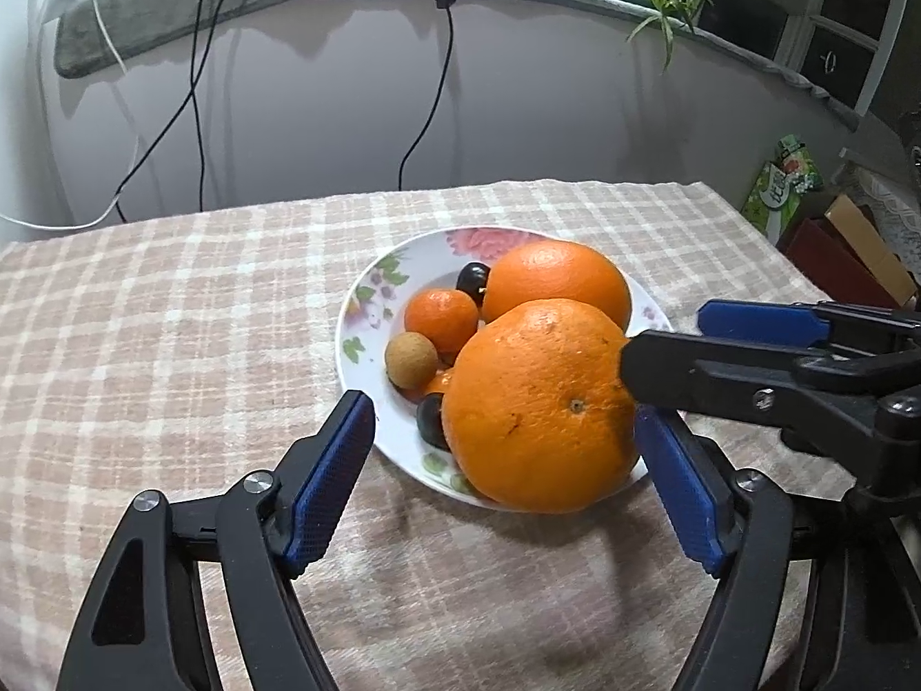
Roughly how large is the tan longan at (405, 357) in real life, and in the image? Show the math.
Real size ≈ 2.5 cm
Edge pixels: (389, 341), (430, 382)
Size in pixels = √((430 - 389)² + (382 - 341)²) = 58 px
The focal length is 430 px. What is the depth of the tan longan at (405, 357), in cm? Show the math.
Distance from the camera = focal length × real size / size in pixels = 430 × 2.5 / 58 = 18.5 cm
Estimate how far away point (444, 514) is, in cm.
15.8
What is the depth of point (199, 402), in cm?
16.8
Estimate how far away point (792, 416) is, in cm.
6.6
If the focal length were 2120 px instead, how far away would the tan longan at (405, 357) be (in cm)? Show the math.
Distance from the camera = focal length × real size / size in pixels = 2120 × 2.5 / 58 = 91.4 cm
